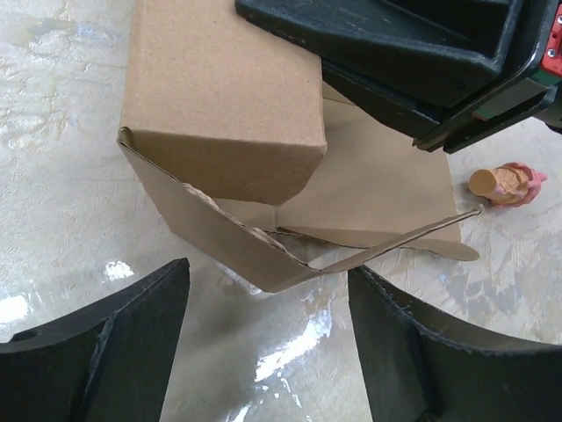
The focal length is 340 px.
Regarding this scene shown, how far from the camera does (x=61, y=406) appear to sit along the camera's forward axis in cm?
6.4

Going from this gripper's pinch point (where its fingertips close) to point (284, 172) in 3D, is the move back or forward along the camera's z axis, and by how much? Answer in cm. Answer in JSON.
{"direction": "back", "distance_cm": 2.9}

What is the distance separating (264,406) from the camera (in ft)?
0.574

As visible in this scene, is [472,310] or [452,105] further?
[472,310]

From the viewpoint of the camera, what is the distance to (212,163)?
0.111m

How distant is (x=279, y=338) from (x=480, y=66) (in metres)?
0.156

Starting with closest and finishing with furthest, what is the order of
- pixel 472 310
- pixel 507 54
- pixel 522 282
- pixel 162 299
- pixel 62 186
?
pixel 507 54 → pixel 162 299 → pixel 62 186 → pixel 472 310 → pixel 522 282

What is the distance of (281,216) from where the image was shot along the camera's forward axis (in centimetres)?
20.9

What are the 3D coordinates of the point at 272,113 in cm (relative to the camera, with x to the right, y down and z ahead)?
(-0.4, -3.1, 10.5)

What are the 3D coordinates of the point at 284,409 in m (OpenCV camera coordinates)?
(-0.001, 0.103, 0.179)

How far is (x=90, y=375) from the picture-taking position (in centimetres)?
7.3

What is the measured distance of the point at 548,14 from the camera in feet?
0.287

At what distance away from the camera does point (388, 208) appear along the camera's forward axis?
24.9 cm

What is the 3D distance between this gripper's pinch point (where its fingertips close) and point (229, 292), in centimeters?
4.6

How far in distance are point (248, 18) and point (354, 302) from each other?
0.111 meters

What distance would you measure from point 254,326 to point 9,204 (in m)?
0.130

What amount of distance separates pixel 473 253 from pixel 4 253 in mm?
301

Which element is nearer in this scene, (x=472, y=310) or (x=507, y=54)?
(x=507, y=54)

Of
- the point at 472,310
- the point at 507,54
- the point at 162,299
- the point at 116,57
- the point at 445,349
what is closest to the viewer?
the point at 445,349

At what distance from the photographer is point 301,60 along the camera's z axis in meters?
0.112

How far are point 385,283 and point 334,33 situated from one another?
81 mm

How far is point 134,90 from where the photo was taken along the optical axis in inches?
3.77

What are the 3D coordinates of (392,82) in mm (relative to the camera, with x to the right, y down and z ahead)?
(34, -42, 110)

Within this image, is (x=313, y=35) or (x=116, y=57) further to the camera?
(x=116, y=57)

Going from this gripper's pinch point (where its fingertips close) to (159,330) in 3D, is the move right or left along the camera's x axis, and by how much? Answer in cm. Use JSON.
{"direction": "left", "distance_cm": 3.4}

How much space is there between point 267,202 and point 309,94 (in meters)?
0.050

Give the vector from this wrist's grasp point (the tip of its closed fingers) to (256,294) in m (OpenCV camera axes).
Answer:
(-0.008, 0.021, 0.042)
